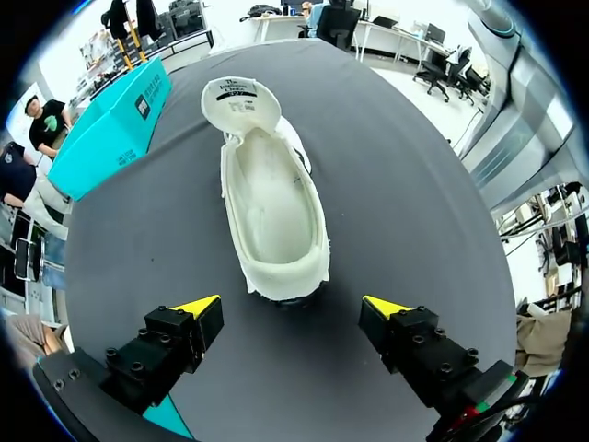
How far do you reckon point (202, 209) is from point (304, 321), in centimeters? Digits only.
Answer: 20
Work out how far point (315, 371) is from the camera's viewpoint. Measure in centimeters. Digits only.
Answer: 18
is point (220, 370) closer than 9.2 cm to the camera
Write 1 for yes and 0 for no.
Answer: 0
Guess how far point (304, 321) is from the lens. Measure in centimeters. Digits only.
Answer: 20
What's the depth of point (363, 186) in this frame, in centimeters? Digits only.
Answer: 26
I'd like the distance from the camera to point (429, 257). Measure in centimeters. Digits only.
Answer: 22
